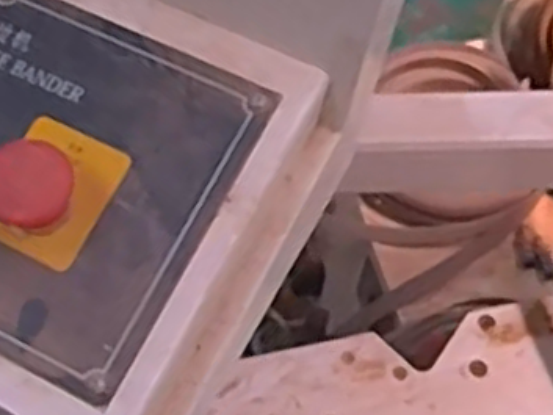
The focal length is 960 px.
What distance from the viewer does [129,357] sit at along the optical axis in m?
0.391

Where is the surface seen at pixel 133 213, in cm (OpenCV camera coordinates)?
(-6.2, 0.3, 41.4)

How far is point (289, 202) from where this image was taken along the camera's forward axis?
17.47 inches

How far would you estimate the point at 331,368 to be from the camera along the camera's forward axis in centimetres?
71.2

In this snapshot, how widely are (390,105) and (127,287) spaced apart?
28.2 cm

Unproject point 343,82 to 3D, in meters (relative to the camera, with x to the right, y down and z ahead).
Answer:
(0.030, -0.057, 0.439)

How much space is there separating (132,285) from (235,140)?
0.079 m

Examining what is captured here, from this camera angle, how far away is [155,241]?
0.408 metres

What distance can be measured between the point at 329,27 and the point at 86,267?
0.149 metres

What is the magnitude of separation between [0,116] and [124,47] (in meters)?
0.065

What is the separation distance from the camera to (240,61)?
0.441 m

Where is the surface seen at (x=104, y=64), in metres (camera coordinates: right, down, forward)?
(-0.080, -0.066, 0.438)

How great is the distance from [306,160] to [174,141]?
6.6 cm

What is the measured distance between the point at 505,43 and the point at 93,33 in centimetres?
91.0

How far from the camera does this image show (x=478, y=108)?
0.631 meters

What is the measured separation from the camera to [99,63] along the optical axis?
0.438 m

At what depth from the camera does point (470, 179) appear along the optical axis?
1129 mm

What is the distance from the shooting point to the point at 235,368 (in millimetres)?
703
